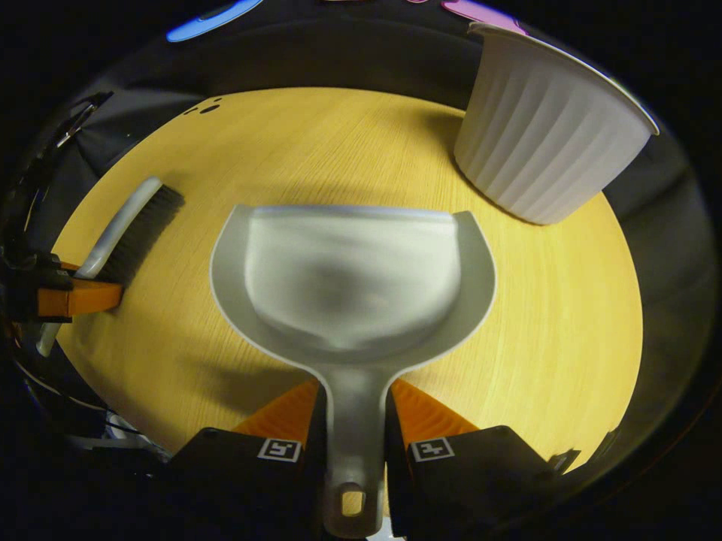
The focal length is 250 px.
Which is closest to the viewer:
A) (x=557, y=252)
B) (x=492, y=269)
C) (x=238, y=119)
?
(x=492, y=269)

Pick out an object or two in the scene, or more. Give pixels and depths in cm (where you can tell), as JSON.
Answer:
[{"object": "dustpan", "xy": [353, 285], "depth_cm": 16.5}, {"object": "broom", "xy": [123, 229]}, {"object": "desk", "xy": [548, 315], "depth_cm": 18.2}]

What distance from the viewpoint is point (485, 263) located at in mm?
147

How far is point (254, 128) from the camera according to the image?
0.293m

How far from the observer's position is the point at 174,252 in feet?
0.611

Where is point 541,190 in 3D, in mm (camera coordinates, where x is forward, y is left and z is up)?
(179, -183, 93)

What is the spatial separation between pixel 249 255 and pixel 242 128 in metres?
0.308

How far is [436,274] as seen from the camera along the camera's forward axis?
0.167 m

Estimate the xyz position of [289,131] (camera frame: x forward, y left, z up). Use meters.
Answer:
(0.285, 0.102, 0.230)

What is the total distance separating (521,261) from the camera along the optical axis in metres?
0.207

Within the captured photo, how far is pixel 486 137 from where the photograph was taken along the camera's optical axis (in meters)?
0.185

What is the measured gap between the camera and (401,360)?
134 millimetres

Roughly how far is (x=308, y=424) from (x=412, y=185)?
252mm

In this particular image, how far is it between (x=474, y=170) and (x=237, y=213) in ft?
0.808

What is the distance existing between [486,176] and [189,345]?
33.9 cm

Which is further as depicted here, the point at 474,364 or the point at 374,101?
the point at 374,101

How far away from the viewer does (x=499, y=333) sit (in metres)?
0.172
